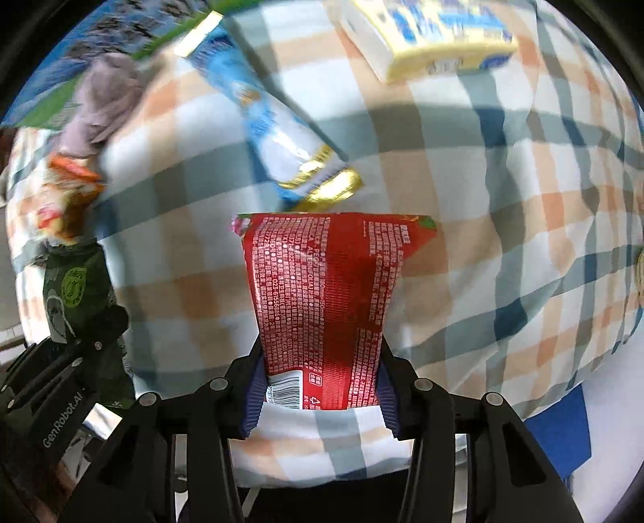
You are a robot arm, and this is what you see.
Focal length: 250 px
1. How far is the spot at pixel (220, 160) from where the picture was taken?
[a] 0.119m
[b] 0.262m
a
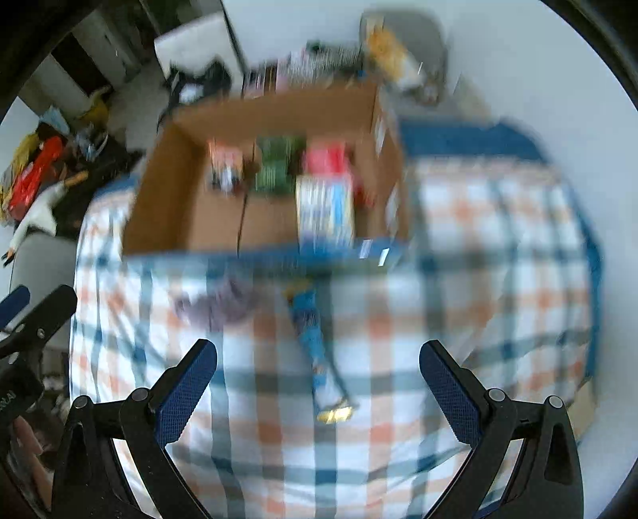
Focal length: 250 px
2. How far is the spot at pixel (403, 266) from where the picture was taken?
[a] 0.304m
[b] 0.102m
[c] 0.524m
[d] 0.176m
a
